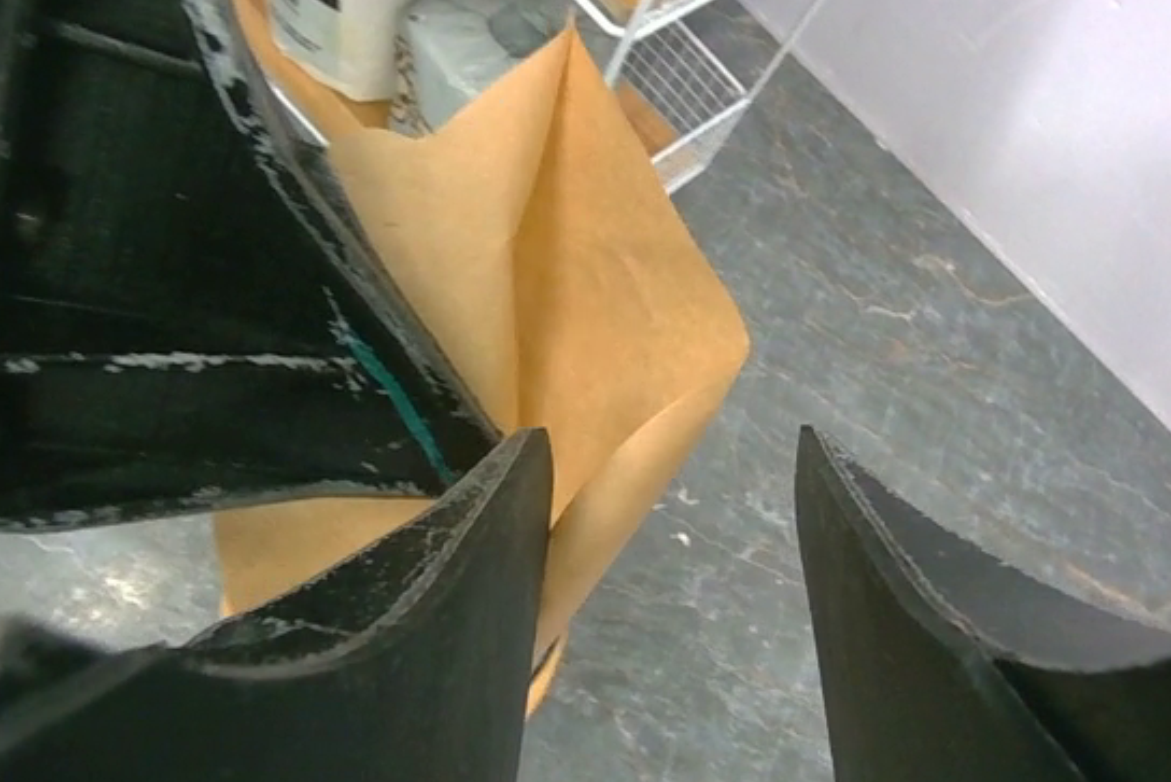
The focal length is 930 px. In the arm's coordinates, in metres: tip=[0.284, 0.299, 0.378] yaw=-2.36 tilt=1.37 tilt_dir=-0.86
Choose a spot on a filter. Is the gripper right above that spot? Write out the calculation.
Filter: pixel (595, 276)
Spot straight below the gripper: (632, 491)
Gap right in the image ≈ -0.016 m
Gap up in the image ≈ 0.027 m
Image right, in the arm's axes = (cos(yaw), sin(yaw)) = (cos(-2.36), sin(-2.36)) = (-0.710, -0.704)
Image up, in the arm's axes = (-sin(yaw), cos(yaw)) = (0.704, -0.710)
Move = gap right × image right + gap up × image up = -0.016 × (-0.710, -0.704) + 0.027 × (0.704, -0.710) = (0.030, -0.008) m
New position = tip + move = (0.284, 0.299) + (0.030, -0.008) = (0.314, 0.291) m
Distance to move = √(0.030² + (-0.008)²) = 0.031 m
Lined up (within 0.02 m)? 0.031 ≥ 0.02, so no
